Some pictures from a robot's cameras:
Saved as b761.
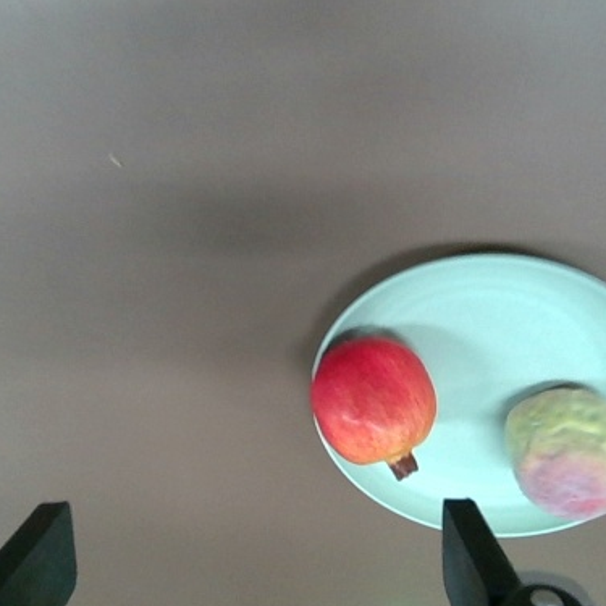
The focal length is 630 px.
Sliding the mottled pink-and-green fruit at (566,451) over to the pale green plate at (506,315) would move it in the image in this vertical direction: up.
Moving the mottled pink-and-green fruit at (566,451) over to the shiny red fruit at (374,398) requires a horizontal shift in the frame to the left.
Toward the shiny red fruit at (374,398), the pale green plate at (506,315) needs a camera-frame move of 8 cm to the left, 5 cm down and 1 cm back.
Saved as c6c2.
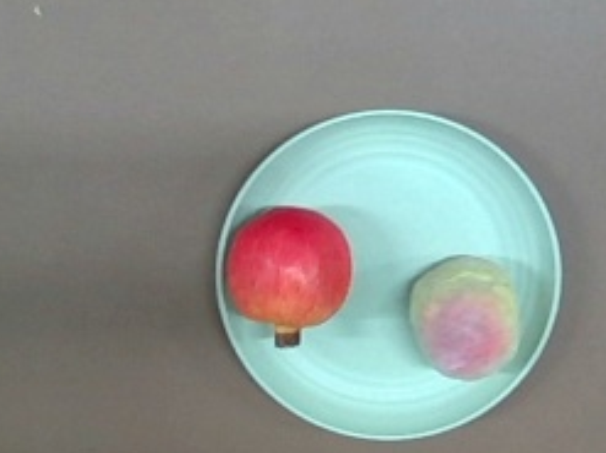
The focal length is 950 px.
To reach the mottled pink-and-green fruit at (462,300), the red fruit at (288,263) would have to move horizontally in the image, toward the right.
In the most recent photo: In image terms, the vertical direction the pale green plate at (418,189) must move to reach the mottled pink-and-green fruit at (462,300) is down.
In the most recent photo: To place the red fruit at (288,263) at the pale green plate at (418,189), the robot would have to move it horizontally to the right in the image.
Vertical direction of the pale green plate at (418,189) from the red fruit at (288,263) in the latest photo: up
